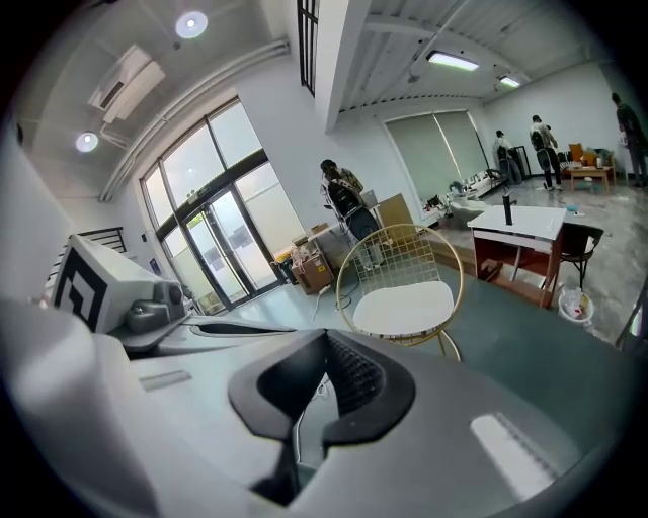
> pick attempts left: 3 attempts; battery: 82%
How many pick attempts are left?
3 attempts
> How far does the cushion at <404, 306> sit from pixel <443, 212> in metres? Just the number.
3.23
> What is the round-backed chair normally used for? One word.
Sitting
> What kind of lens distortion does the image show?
Fisheye, with dark corners
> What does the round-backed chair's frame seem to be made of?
It seems to be made of gold-coloured metal wire.
> Range to the cushion at <404, 306> in metres? Just the number.
0.55
> Tell which is farther away: pixel <323, 264> or pixel <387, 289>.
pixel <323, 264>
